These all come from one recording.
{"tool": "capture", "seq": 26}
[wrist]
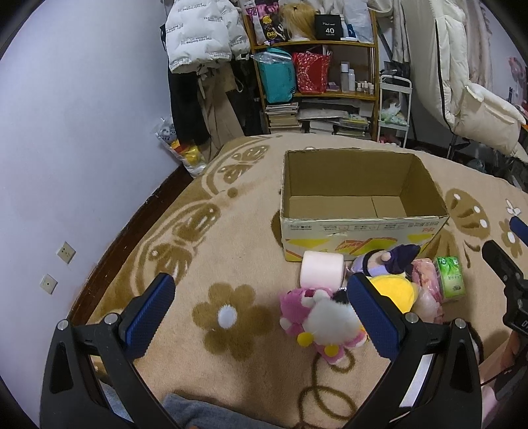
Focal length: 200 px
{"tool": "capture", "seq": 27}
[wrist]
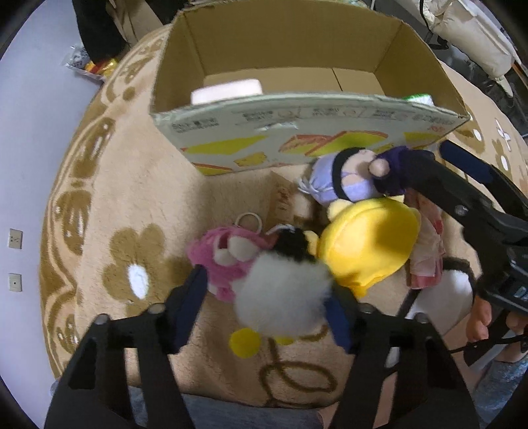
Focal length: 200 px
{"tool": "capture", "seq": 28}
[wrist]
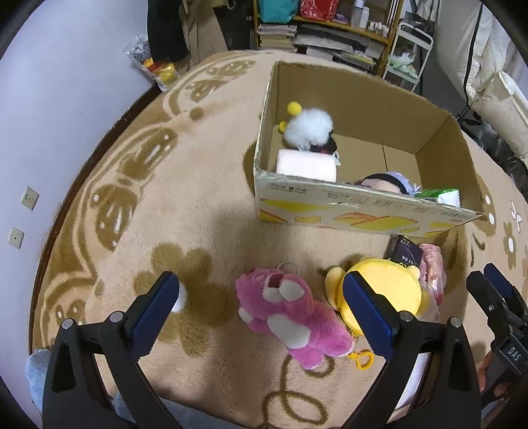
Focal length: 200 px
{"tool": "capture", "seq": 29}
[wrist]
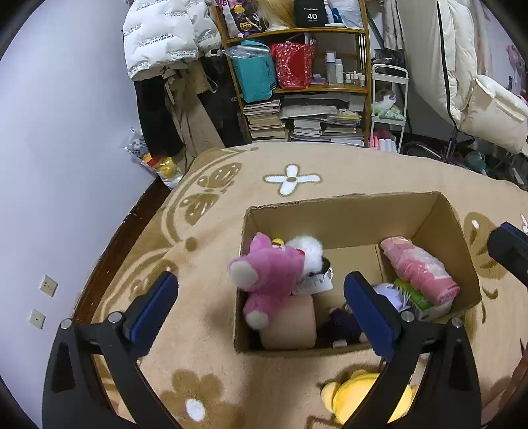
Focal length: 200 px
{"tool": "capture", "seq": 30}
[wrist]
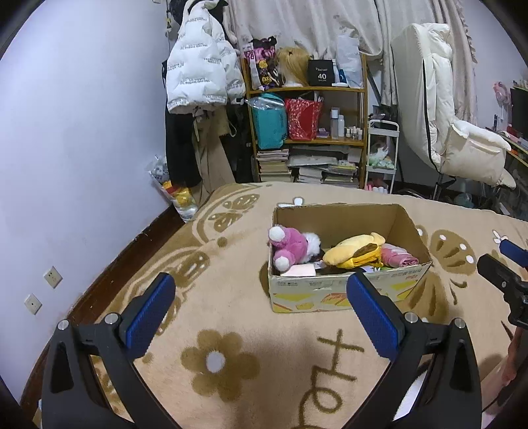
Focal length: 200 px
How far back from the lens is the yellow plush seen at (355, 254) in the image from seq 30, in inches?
11.1
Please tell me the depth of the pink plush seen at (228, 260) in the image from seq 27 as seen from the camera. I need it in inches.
5.3
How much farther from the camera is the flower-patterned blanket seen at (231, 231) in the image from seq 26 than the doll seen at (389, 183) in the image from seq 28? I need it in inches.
7.9
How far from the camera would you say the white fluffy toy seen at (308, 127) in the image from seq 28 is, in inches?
8.2
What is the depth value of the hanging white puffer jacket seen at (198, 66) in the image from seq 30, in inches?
28.3
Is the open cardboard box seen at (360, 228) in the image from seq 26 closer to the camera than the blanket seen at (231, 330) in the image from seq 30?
yep
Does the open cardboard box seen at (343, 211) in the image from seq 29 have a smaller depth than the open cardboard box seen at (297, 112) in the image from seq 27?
nope
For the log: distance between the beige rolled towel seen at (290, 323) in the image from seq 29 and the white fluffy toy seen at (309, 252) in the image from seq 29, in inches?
3.6
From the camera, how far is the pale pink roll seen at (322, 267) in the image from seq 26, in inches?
9.0
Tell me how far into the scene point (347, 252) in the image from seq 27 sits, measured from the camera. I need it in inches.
4.8
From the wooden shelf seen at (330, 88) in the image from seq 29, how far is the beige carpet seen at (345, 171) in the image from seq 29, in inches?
28.1
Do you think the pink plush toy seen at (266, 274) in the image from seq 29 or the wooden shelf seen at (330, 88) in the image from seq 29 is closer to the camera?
pink plush toy
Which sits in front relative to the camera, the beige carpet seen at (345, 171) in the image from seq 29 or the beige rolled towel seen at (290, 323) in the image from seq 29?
beige rolled towel
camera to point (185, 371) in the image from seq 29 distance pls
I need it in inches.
7.9
